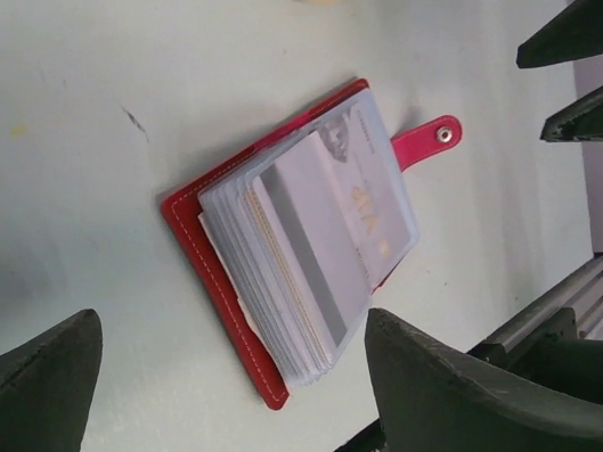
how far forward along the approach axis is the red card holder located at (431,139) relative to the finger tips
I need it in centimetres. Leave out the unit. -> 17
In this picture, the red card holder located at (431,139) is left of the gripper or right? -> right
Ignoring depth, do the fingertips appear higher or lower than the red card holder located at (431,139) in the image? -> lower
